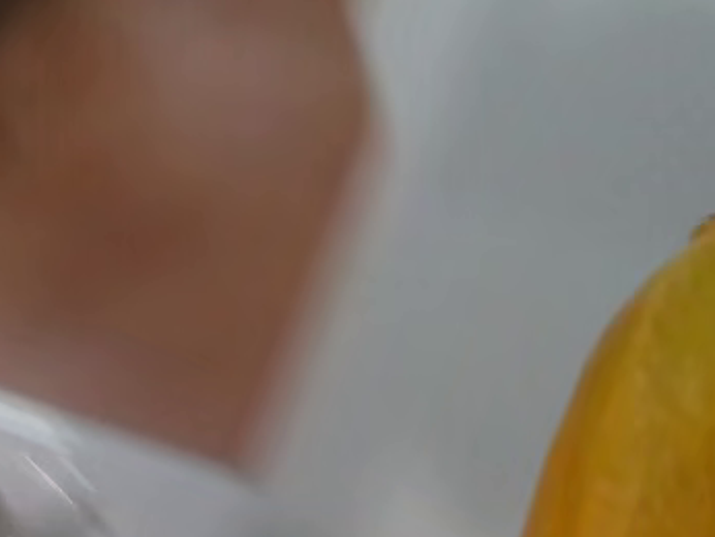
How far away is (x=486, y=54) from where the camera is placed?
38.5 centimetres

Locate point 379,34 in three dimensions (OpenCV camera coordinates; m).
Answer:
(0.007, -0.073, 0.393)

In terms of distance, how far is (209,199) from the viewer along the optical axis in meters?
0.374

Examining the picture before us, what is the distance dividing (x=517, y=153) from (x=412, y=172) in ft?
0.100

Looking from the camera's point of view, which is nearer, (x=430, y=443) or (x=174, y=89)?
(x=430, y=443)

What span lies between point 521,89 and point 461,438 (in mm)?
113

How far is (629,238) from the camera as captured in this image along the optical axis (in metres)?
0.351

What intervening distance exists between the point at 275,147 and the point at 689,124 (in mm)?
120

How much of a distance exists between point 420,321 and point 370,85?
83mm

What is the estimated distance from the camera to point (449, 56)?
0.385 meters

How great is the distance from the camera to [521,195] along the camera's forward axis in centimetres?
36.1

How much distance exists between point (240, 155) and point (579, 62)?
0.105m

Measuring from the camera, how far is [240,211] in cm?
37.1

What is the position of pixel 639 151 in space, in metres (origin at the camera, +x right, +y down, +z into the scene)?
(0.080, -0.033, 0.367)

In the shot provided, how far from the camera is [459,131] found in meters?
0.372

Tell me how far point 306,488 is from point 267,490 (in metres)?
0.010

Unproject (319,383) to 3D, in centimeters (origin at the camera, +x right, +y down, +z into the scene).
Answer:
(-1.0, 3.1, 33.5)

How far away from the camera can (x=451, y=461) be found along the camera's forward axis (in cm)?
32.3

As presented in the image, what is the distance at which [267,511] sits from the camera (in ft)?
1.037
